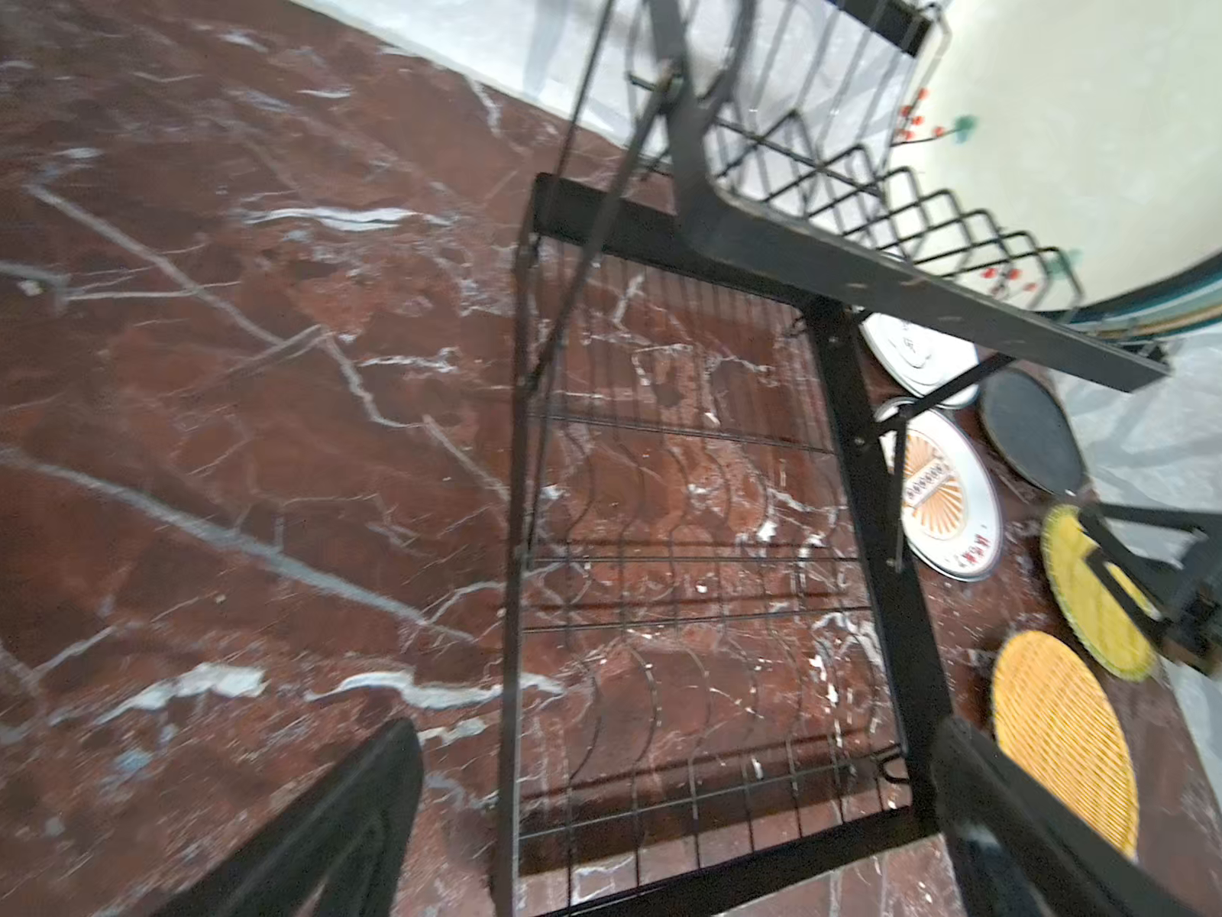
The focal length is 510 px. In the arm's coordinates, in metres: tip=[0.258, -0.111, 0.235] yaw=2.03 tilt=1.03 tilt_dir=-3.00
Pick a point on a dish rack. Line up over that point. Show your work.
Dish rack: at (728, 698)
Where the gripper would land: (483, 747)
Gap right in the picture ~ 0.155 m
Gap up in the picture ~ 0.026 m
Picture right, in the arm's axes = (cos(yaw), sin(yaw)) = (cos(2.03), sin(2.03)) = (-0.443, 0.896)
Picture up, in the arm's axes = (-sin(yaw), cos(yaw)) = (-0.896, -0.443)
Move = gap right * picture right + gap up * picture up = 0.155 * (-0.443, 0.896) + 0.026 * (-0.896, -0.443) = (-0.092, 0.127) m
New position = tip + move = (0.258, -0.111) + (-0.092, 0.127) = (0.166, 0.016) m
Distance to move = sqrt((-0.092)**2 + 0.127**2) = 0.157 m
Lined up before moving (within 0.02 m)? 0.157 >= 0.02, so no
